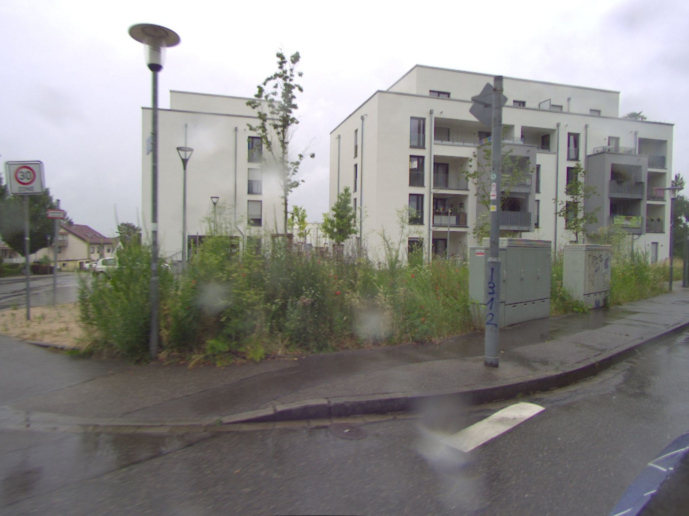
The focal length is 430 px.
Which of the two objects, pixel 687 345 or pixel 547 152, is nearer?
pixel 687 345

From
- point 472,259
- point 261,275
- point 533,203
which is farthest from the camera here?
point 533,203

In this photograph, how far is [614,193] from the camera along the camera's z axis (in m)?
37.5

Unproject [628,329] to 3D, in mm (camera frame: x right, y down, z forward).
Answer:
(5252, 1268, 8282)

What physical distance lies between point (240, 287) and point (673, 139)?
162 feet

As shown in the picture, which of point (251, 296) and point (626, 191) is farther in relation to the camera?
point (626, 191)

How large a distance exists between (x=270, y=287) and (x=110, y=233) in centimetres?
233

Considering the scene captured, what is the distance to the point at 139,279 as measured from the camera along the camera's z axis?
5805 millimetres

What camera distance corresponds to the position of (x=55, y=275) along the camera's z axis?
10398 millimetres

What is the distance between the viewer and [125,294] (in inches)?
215

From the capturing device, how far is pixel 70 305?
6.03 metres

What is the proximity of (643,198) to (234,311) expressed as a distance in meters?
43.5

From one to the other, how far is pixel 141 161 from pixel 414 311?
120 ft

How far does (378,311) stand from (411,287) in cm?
141

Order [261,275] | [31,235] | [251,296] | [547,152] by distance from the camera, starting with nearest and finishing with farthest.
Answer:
[251,296] → [261,275] → [547,152] → [31,235]

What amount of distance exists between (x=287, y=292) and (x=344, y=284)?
956 mm

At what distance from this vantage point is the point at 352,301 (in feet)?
22.1

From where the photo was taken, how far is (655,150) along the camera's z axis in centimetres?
4331

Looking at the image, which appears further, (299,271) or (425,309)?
(425,309)

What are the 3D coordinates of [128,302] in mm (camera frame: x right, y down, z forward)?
(-2754, 551, 5298)

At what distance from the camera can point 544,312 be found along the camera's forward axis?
919cm

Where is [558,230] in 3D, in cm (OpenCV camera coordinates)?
(1841, -233, 3808)

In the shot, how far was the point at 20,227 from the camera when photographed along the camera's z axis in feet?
148
